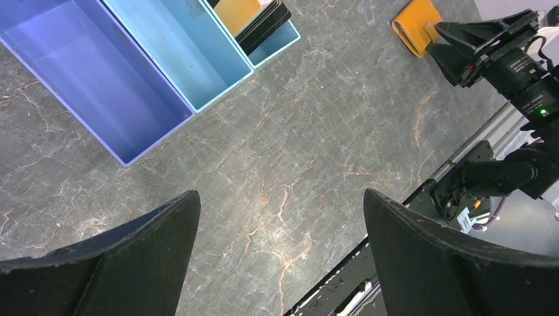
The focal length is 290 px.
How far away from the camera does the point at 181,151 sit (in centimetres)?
31.7

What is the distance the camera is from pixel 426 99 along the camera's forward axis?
19.85 inches

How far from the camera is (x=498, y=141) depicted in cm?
59.4

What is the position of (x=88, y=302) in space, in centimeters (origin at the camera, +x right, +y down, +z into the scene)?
(-4.4, 3.3, 6.4)

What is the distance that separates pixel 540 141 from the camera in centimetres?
41.1

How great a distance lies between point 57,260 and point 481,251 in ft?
0.327

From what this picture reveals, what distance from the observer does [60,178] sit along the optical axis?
267 millimetres

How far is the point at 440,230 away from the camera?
0.296 feet

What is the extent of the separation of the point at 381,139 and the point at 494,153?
0.311 metres

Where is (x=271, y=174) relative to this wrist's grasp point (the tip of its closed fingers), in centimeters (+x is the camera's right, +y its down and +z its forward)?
(-1.4, 0.1, 21.3)

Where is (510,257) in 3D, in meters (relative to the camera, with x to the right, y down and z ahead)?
(0.050, 0.022, 0.062)

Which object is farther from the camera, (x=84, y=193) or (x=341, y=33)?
(x=341, y=33)

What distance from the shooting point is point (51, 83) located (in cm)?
26.5

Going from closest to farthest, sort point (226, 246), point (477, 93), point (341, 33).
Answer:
point (226, 246) < point (341, 33) < point (477, 93)

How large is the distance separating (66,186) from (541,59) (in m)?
0.632

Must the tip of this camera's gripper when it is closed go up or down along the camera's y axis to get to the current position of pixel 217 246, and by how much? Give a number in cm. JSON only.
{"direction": "down", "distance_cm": 8.2}

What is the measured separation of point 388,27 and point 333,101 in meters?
0.184

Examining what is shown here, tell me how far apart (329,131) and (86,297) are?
0.367m

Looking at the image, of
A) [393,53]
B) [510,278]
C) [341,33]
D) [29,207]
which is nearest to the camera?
[510,278]

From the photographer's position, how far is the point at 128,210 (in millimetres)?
289

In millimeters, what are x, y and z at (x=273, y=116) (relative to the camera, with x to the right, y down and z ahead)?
(-14, -55, 370)

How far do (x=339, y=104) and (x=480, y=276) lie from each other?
37.5 centimetres

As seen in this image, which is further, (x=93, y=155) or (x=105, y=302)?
(x=93, y=155)

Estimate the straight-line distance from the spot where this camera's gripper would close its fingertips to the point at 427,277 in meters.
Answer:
0.081

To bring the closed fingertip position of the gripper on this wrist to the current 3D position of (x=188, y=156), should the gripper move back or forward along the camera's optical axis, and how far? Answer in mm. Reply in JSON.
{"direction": "forward", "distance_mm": 170}

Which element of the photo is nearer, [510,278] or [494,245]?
[510,278]

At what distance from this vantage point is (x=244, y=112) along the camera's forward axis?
353mm
